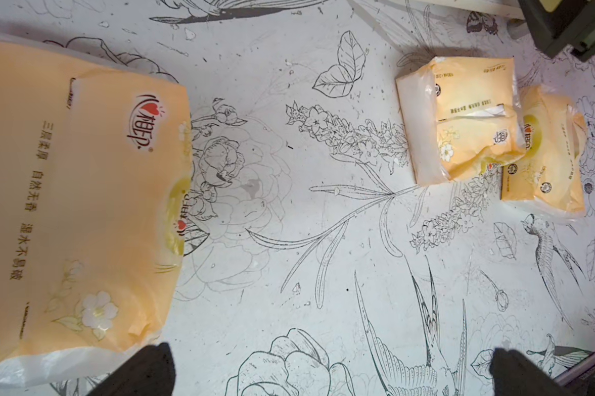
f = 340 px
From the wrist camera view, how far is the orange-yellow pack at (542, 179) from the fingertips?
Something like 33.7 cm.
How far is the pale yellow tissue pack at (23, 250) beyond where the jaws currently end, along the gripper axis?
4.9 cm in the pointing direction.
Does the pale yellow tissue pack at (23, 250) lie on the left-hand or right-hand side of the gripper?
The pale yellow tissue pack at (23, 250)? left.
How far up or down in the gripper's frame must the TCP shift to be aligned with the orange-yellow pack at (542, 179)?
Go 7.4 cm down.
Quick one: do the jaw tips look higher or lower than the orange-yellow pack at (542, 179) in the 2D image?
The jaw tips are lower in the 2D image.
